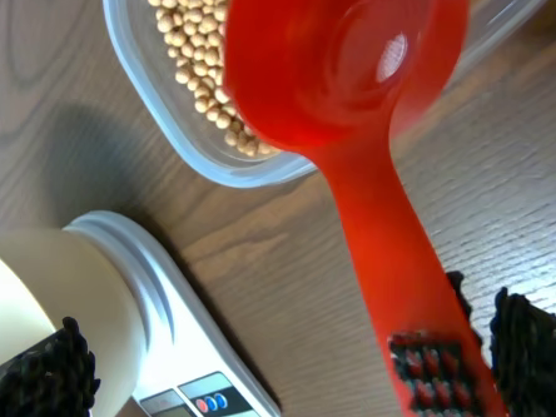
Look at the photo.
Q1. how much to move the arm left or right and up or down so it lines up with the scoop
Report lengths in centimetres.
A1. 1.7cm right, then 6.5cm up

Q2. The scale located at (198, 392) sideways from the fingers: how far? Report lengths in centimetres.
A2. 6.3cm left

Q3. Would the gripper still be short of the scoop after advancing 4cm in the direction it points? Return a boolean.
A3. true

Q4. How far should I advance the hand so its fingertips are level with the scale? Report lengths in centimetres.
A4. 15.8cm

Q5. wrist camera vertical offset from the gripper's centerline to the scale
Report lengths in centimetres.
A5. 20.1cm down

